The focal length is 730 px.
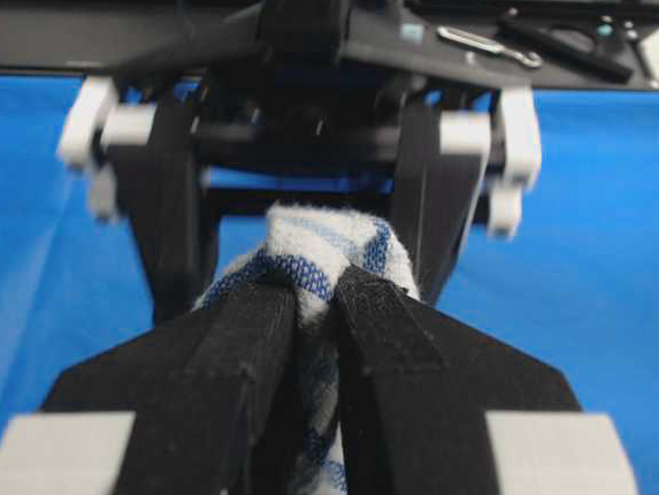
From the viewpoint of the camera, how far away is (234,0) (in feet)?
2.650

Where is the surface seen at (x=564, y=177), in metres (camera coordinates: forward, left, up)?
(0.626, -0.199, 0.059)

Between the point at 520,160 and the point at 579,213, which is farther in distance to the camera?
the point at 579,213

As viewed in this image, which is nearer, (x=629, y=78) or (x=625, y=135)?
(x=625, y=135)

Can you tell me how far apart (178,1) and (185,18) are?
0.075 ft

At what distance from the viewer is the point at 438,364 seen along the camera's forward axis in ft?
0.322

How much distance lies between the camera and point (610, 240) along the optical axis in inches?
22.74

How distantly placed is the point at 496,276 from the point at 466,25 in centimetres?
36.9

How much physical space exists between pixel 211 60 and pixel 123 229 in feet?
1.196

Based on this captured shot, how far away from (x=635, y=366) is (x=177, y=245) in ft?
1.287

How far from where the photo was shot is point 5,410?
1.474 feet

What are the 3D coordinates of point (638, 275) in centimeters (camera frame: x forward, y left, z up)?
(55.3, -23.2, -2.1)

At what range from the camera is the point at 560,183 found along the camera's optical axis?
0.621m

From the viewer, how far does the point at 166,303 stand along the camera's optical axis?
0.672 ft

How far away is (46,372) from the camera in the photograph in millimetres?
471

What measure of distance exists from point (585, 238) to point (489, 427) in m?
0.522

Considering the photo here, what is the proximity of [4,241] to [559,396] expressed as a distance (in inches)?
21.01

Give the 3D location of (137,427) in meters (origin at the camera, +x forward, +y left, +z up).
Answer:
(0.088, 0.023, -0.022)

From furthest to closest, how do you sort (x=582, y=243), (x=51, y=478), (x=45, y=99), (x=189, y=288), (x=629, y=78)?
1. (x=629, y=78)
2. (x=45, y=99)
3. (x=582, y=243)
4. (x=189, y=288)
5. (x=51, y=478)

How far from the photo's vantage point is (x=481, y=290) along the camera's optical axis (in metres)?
0.537

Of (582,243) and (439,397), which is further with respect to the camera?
(582,243)

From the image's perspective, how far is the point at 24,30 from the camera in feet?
2.476

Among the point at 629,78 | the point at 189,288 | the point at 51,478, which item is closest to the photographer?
the point at 51,478
